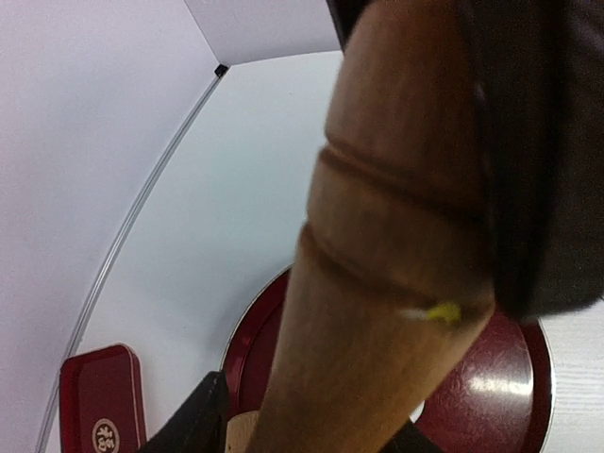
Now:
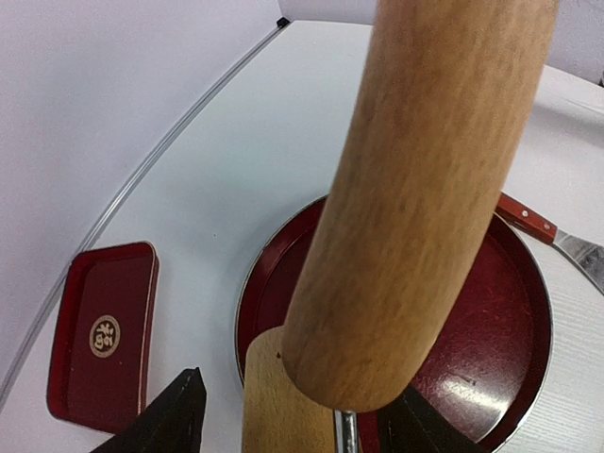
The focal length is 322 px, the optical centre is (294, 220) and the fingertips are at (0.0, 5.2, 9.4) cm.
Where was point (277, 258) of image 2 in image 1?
[251, 337]
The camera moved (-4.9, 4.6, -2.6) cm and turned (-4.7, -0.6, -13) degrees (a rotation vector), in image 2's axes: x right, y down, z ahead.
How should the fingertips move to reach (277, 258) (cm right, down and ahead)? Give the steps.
Match in image 1: (251, 337)
Lens distortion: too large to triangulate
Estimated depth: about 34.1 cm
Right of the camera = (x - centre x) * depth / focal length = (277 - 294) * 34.1 / 322 = -1.8 cm
Down from the camera = (y - centre y) * depth / focal length = (258 - 220) * 34.1 / 322 = 4.0 cm
From the fingertips = (right, down, depth) - fingertips = (-1.8, 4.0, 34.1) - (0.0, 5.2, 9.4) = (-1.8, -1.2, 24.7) cm
Would closing now pinch that exact spot? no
